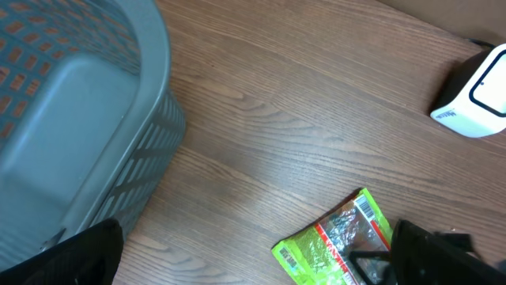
Input: Figure out whether the grey basket at <92, 119> lies left or right of the hand.
Output: Left.
Input: How far must the end effector move forward until its tips are level with the grey basket at <92, 119>? A rough figure will do.
Output: 13 inches.
